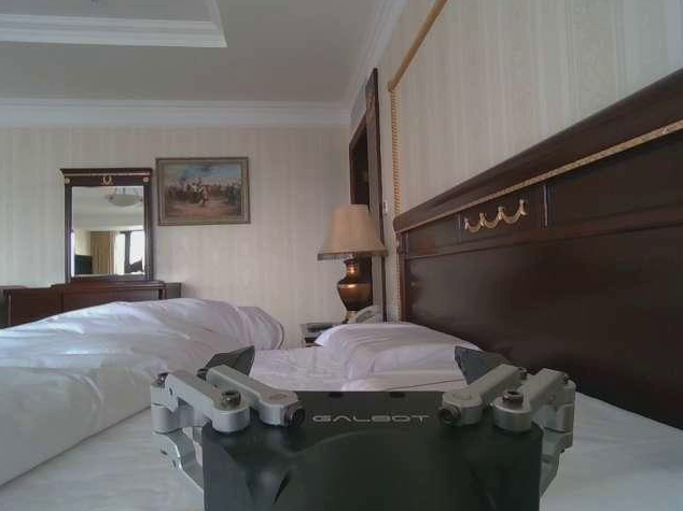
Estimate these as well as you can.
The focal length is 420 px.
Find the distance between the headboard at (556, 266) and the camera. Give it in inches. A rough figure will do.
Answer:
approximately 37 in
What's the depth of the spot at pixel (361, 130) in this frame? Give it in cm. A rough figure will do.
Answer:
approximately 335 cm
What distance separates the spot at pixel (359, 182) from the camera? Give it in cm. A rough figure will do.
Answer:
approximately 379 cm
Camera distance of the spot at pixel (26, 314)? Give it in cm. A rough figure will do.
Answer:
approximately 306 cm
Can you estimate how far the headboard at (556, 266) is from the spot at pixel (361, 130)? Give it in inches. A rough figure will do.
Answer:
approximately 104 in
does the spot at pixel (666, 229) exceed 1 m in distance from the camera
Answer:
no
